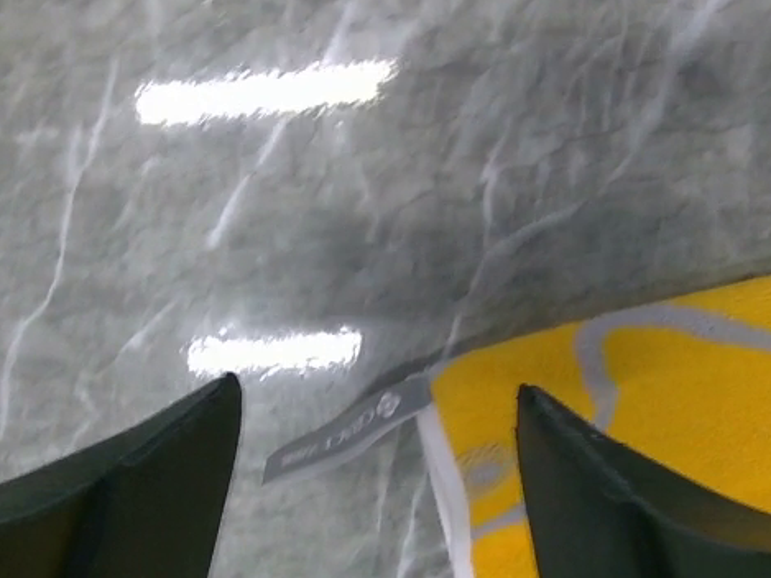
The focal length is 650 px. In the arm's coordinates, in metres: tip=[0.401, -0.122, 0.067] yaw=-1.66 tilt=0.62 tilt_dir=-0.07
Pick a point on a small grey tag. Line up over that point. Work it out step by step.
Small grey tag: pixel (336, 442)
Going straight down, the gripper lands at: (387, 330)
Offset right in the picture ≈ -0.017 m
Offset up in the picture ≈ -0.040 m
Picture right, in the arm's axes = (cos(yaw), sin(yaw)) = (cos(-1.66), sin(-1.66)) = (-0.089, -0.996)
Picture up, in the arm's axes = (-sin(yaw), cos(yaw)) = (0.996, -0.089)
Move = offset right * picture right + offset up * picture up = -0.017 * (-0.089, -0.996) + (-0.040) * (0.996, -0.089) = (-0.038, 0.020) m
Target = tip + move = (0.401, -0.122) + (-0.038, 0.020) = (0.363, -0.102) m
Distance to move = sqrt((-0.038)^2 + 0.020^2) = 0.043 m
Lined up already (within 0.02 m)? 0.043 >= 0.02, so no
